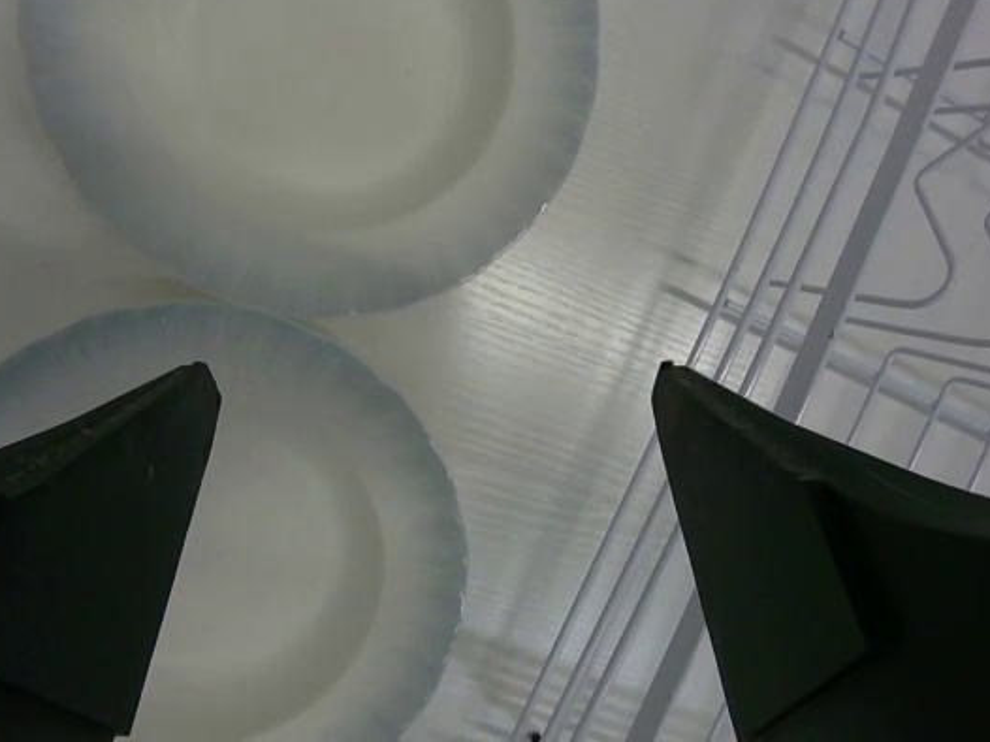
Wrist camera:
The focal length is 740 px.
With the camera unmoved, the horizontal direction the rack seen at (898, 338) must move in to be centred is left.
The correct sideways move for the gripper to line up with the white bowl seen at (313, 53) is to the left.
For the white bowl seen at (313, 53) versus the rack seen at (898, 338) in the camera frame, the vertical direction is up.
